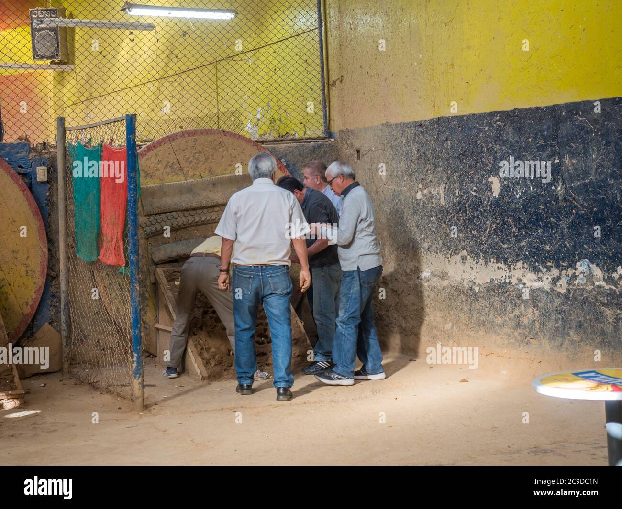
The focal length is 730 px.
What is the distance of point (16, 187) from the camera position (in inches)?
268

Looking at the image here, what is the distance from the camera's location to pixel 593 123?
16.8ft

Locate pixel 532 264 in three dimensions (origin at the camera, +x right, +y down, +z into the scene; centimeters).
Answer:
(171, 7, 565)

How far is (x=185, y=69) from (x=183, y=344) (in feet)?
21.6

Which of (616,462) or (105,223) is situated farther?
(105,223)

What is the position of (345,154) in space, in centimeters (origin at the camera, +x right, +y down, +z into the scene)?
(37, -108, 789)

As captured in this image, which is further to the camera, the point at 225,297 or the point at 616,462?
the point at 225,297

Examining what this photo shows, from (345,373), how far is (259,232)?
1.40 metres

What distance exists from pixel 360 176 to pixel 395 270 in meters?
1.16

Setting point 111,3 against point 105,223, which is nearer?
point 105,223

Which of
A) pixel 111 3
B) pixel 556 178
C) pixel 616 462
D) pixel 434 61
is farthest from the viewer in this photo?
pixel 111 3

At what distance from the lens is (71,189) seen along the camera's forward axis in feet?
22.4

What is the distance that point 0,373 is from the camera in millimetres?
5828

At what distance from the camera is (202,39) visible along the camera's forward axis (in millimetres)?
11391

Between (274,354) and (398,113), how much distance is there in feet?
9.06

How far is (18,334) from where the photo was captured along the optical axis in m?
6.81

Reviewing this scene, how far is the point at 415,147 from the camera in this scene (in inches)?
265

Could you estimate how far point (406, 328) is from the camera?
6.99 meters

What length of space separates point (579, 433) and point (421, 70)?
3579 mm

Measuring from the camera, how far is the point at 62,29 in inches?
540

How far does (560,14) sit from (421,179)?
1932 millimetres

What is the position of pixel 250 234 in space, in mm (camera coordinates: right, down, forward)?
(-451, -150, 5461)

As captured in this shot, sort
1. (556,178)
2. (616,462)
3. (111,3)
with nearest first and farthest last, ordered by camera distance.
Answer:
(616,462)
(556,178)
(111,3)
